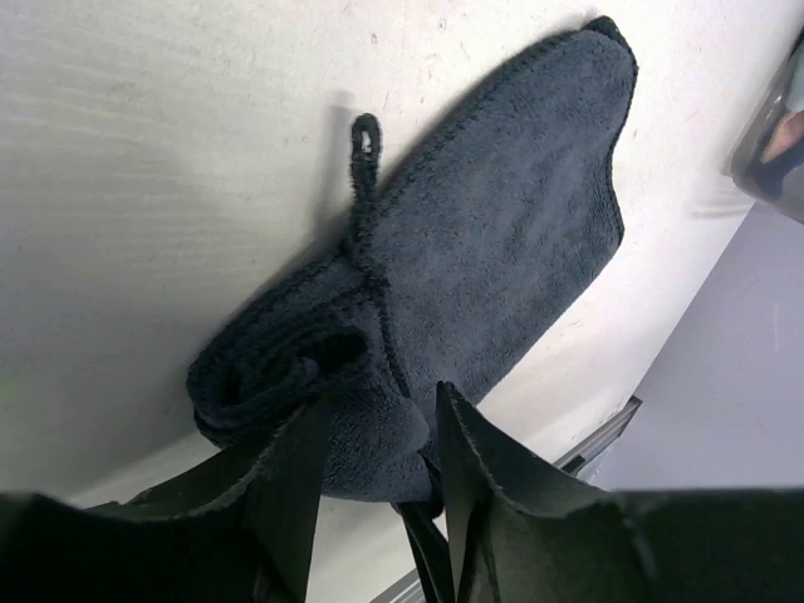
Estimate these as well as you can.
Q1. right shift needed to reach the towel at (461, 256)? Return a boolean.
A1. true

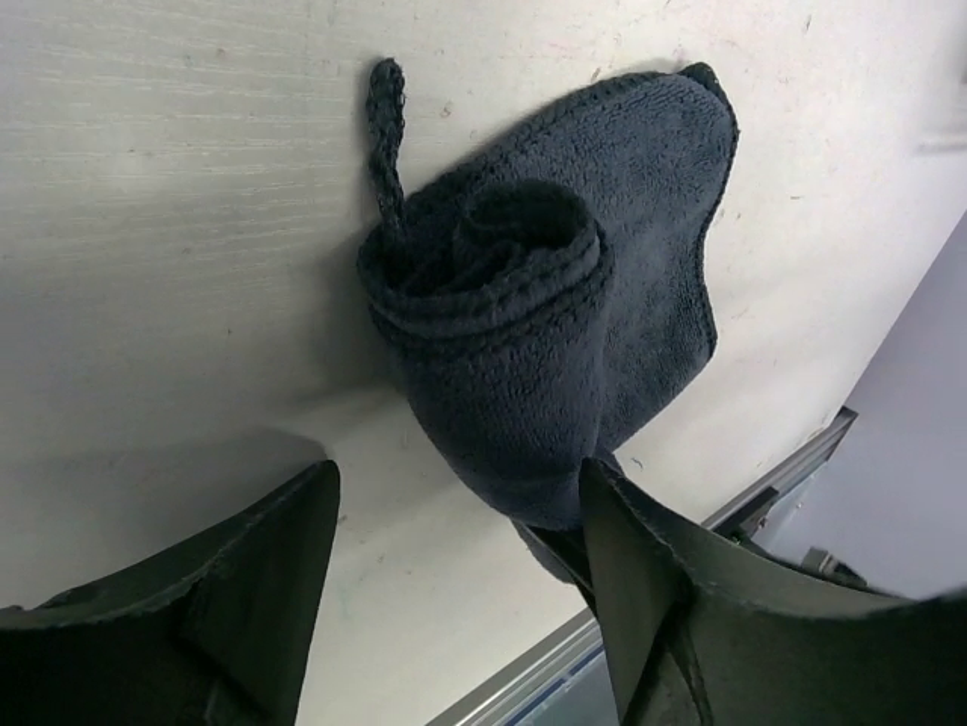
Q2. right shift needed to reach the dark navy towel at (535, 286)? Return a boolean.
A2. true

